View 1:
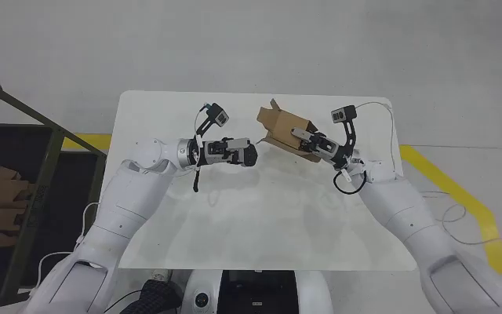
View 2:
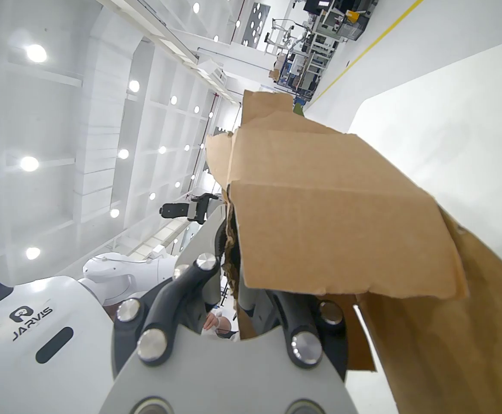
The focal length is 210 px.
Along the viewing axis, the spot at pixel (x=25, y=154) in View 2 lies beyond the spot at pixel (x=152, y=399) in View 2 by 2.63 m.
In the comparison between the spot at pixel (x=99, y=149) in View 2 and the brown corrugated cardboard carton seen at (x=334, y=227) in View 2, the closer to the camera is the brown corrugated cardboard carton seen at (x=334, y=227) in View 2.
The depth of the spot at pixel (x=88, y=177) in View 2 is 3.58 m.
